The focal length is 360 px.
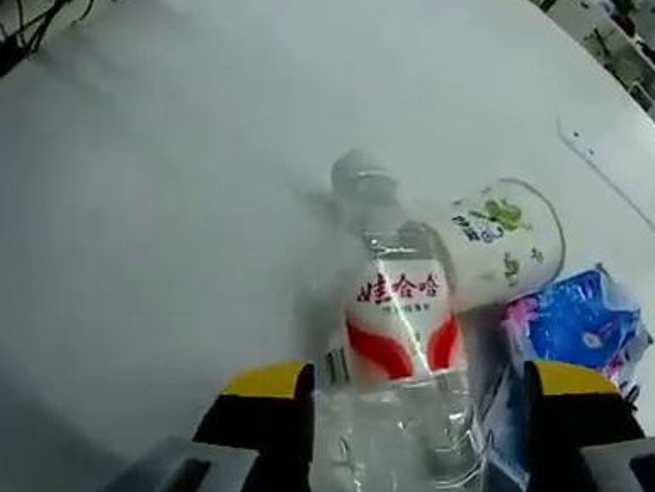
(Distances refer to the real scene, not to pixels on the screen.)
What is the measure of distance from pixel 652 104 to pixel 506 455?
11.116 feet

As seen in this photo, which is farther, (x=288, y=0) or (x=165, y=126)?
(x=288, y=0)

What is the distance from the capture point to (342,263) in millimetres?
200

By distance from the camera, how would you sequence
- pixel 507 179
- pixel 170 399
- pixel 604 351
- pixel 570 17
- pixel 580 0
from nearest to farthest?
pixel 170 399 → pixel 604 351 → pixel 507 179 → pixel 580 0 → pixel 570 17

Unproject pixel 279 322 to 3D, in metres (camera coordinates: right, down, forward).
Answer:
(-0.025, 0.038, 0.177)

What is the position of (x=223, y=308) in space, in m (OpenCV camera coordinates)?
(-0.052, 0.031, 0.171)

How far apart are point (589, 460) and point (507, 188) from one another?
0.168 meters

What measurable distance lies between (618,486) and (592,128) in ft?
1.803

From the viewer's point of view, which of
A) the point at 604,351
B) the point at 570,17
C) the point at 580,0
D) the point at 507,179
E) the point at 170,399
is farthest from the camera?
the point at 570,17

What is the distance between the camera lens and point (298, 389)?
0.098m

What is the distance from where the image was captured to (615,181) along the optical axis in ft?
1.187

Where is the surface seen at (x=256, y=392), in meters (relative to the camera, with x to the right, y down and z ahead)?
(-0.022, 0.042, 0.097)

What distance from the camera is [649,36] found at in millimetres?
2829

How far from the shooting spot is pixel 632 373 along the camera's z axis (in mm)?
199

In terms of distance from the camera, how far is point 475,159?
0.274 meters

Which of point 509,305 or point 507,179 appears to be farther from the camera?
point 507,179

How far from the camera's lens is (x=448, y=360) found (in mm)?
130

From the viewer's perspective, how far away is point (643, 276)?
0.298 m

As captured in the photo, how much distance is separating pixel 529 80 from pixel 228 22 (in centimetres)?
38.2

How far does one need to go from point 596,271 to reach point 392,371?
0.696ft

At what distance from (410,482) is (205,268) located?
5.91 inches

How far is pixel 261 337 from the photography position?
0.170 m

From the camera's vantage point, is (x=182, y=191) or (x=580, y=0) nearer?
(x=182, y=191)
